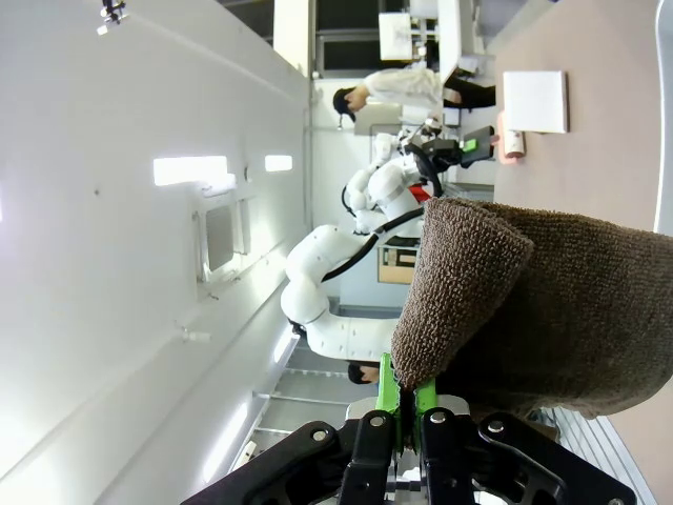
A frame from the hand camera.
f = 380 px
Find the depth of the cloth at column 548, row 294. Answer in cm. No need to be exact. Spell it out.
twelve centimetres
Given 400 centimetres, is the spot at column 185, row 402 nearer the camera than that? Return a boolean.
true
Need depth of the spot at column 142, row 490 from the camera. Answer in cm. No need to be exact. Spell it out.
two hundred centimetres
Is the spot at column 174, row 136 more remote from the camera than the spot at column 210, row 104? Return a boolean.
false
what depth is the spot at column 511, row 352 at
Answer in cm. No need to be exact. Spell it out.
twelve centimetres
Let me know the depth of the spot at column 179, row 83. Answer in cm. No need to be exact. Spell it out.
two hundred fifty-one centimetres
